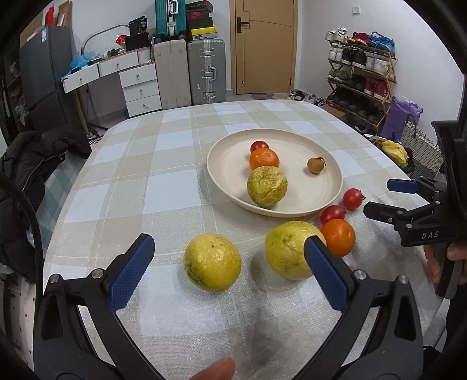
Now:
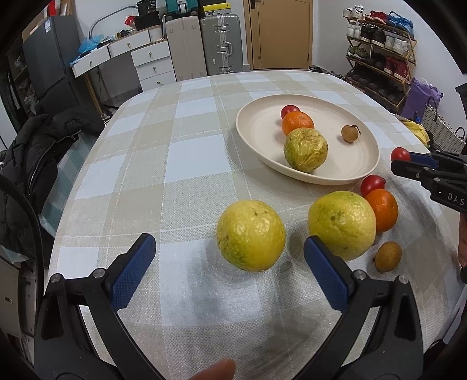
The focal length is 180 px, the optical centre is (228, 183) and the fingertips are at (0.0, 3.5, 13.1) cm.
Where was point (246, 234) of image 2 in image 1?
[204, 262]
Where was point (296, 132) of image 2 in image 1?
[257, 171]
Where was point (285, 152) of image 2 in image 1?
[248, 189]
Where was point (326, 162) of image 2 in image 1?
[287, 196]
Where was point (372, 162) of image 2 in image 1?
[334, 193]
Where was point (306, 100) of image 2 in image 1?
[276, 134]
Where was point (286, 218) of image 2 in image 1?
[246, 247]
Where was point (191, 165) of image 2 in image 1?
[166, 198]
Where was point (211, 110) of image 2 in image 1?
[187, 144]
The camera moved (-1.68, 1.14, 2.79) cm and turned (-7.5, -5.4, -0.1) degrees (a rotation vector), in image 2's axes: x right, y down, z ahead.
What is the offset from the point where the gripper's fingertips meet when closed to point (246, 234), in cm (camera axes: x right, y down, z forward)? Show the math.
Same point in image 1: (204, 262)
Lens distortion: too large to triangulate
Depth by eye ~ 10.5 cm
Right of the camera = (x - centre x) * depth / focal length = (246 - 228) * 10.5 / 180 = 1.1 cm
Down from the camera = (y - centre y) * depth / focal length = (234 - 183) * 10.5 / 180 = 3.0 cm
From the fingertips = (right, down, depth) - fingertips = (1.1, 3.0, 10.5) - (0.0, 3.5, 13.1) = (1.1, -0.5, -2.6) cm
Between the fingers? maybe
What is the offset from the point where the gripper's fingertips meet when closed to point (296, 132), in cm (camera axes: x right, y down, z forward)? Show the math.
Same point in image 1: (257, 171)
Lens distortion: too large to triangulate
Depth by eye ~ 16.5 cm
Right of the camera ~ 6.7 cm
Down from the camera ~ -5.1 cm
From the fingertips = (right, down, depth) - fingertips = (6.7, -5.1, 16.5) - (0.0, 3.5, 13.1) = (6.7, -8.6, 3.4) cm
Between the fingers? no
